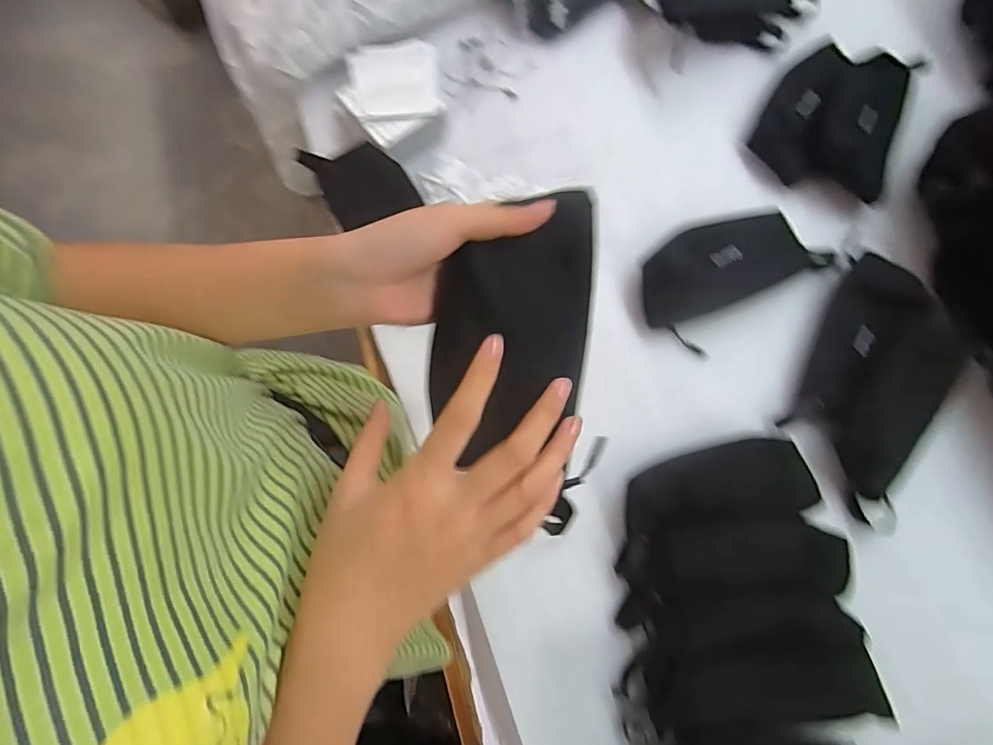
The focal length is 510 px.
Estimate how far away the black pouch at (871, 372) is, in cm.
52.3
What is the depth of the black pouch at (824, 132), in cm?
59.7
